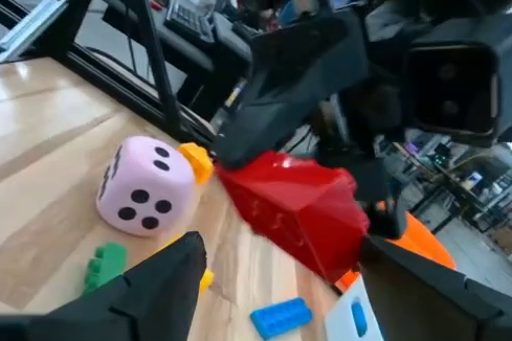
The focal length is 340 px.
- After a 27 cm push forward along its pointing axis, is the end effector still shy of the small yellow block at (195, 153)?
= yes
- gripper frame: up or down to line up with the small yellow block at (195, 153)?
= down
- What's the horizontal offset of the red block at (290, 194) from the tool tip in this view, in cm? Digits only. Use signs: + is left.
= -0.2
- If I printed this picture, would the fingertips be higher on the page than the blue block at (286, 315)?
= yes
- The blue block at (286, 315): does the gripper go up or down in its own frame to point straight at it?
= down
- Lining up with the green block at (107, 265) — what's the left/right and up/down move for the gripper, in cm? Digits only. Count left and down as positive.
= [+12.6, +9.7]
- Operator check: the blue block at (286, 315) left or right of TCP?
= right
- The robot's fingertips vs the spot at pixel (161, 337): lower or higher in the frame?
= higher
